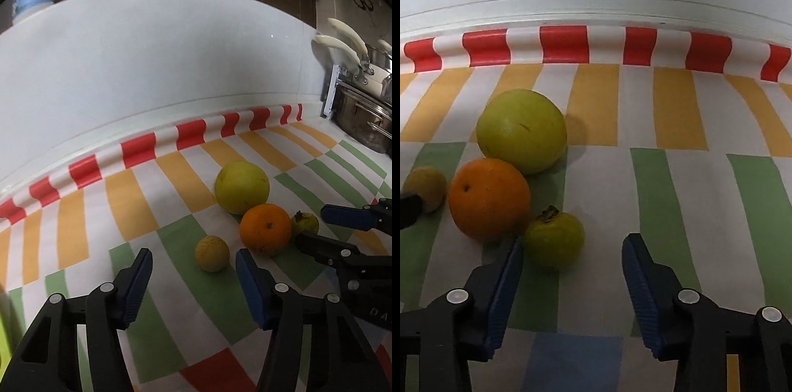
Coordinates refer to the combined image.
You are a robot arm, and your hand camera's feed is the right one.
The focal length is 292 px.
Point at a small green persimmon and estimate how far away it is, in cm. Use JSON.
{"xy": [554, 237], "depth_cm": 11.9}
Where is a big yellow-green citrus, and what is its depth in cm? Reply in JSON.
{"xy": [521, 131], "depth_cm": 14.5}
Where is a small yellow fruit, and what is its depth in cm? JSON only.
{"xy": [425, 189], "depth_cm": 14.5}
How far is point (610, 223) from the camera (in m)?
0.15
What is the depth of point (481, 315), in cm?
7.0
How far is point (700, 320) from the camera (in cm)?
6.4
